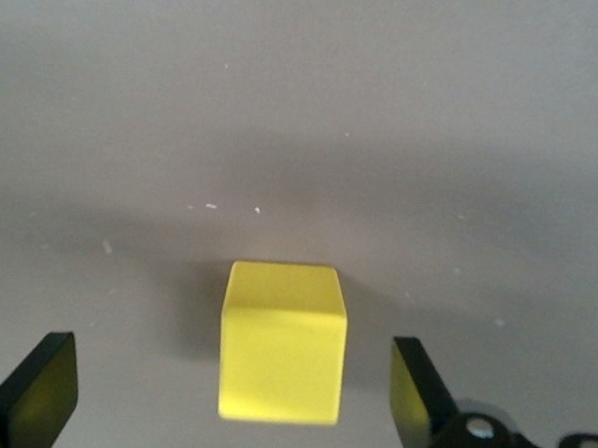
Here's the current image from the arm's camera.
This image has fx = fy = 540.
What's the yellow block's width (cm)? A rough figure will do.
roughly 5 centimeters
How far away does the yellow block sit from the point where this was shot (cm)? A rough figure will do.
roughly 21 centimeters
